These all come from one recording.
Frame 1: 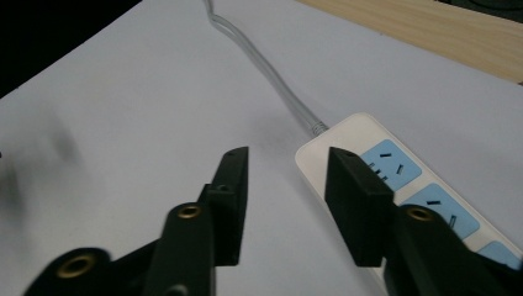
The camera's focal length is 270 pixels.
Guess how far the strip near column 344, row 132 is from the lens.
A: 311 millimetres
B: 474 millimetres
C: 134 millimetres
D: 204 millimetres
D: 204 millimetres
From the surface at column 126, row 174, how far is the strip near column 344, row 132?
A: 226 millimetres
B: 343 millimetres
A: 226 millimetres
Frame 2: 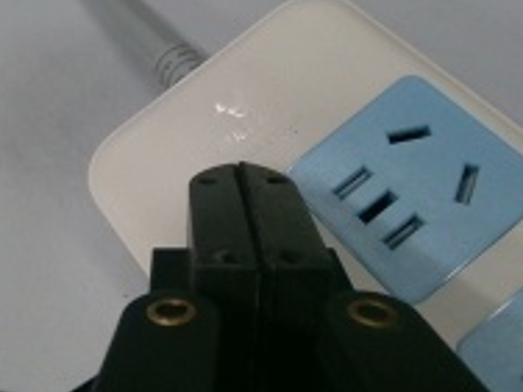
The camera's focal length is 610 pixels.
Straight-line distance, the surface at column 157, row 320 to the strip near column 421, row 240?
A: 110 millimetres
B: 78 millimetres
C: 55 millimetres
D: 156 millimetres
C: 55 millimetres
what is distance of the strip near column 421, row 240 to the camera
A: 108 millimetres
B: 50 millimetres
A: 108 millimetres
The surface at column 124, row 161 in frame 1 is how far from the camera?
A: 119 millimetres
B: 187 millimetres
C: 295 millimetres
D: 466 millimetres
C: 295 millimetres
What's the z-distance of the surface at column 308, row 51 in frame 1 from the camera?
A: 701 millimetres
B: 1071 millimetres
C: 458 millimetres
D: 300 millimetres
D: 300 millimetres
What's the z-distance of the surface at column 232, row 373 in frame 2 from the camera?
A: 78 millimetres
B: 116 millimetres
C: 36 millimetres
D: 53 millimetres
A: 78 millimetres
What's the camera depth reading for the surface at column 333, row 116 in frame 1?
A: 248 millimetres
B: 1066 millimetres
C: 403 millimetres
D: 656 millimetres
A: 248 millimetres
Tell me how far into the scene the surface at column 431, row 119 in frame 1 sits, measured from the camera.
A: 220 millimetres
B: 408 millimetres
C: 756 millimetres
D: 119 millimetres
A: 220 millimetres
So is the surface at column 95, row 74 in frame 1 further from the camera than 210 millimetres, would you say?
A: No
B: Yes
B: Yes
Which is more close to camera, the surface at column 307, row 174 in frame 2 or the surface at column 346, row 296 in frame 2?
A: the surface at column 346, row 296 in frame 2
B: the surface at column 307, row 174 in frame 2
A: the surface at column 346, row 296 in frame 2
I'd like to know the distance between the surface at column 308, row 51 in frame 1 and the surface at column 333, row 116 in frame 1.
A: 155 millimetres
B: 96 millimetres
B: 96 millimetres
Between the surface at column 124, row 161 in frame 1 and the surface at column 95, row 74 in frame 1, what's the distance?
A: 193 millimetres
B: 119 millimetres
A: 193 millimetres
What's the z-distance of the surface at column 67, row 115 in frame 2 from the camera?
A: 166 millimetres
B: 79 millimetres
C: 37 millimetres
A: 166 millimetres
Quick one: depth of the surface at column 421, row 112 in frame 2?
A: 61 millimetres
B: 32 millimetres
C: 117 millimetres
C: 117 millimetres
